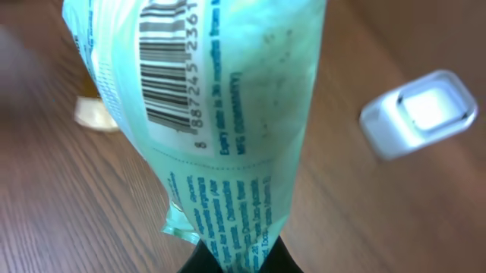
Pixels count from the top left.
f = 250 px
Q: width check, the scanner vs 5.9cm: is it wider
A. Yes B. No
A: A
Q: Given the scanner and the packet, return the one closer to the camera.
A. the scanner B. the packet
A: B
Q: Report the point-to-point distance between the packet at (228, 114) and the scanner at (418, 114).
A. 21.6cm B. 11.2cm C. 41.6cm
A: C
